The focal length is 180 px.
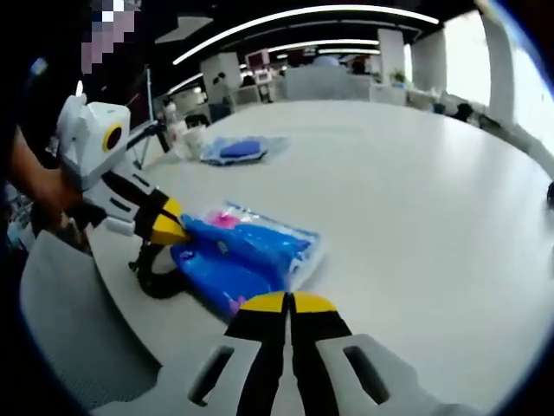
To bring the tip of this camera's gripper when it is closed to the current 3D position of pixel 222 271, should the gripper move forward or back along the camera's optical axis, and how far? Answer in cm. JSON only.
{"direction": "forward", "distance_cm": 2.0}

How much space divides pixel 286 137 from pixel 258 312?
446mm

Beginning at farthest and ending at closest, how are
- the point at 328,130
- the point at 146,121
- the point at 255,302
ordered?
the point at 146,121 → the point at 328,130 → the point at 255,302

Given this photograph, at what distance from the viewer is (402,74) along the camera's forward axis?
2.04 metres

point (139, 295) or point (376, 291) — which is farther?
point (139, 295)

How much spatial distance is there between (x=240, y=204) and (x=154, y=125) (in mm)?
615

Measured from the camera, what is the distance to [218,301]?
0.13 metres

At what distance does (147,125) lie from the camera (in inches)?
20.91

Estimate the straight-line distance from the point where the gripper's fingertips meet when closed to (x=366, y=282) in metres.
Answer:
0.07

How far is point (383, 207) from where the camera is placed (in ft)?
0.70

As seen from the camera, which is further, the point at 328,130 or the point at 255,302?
the point at 328,130

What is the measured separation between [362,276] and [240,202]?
0.640ft

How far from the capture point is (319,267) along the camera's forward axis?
6.65 inches

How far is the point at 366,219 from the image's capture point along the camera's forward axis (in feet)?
0.67

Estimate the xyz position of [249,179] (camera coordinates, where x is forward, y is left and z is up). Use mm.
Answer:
(314, 62, 54)

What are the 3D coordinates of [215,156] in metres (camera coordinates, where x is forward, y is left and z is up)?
(0.425, 0.174, 0.137)

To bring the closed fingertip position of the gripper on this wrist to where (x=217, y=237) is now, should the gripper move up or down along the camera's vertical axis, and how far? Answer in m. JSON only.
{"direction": "up", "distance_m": 0.031}

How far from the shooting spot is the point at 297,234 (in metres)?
0.17

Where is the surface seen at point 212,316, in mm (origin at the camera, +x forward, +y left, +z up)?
(142, 68, -99)

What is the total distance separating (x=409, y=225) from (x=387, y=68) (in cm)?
570.7

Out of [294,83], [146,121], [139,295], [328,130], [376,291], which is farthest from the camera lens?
[294,83]

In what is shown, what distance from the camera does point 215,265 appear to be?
0.15 meters

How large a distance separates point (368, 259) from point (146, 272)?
26.2 centimetres

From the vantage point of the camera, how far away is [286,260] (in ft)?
0.44

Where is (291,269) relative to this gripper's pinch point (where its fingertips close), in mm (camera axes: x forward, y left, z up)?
(5, 7, 12)

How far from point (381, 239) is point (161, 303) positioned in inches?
10.06

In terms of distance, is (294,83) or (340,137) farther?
(294,83)
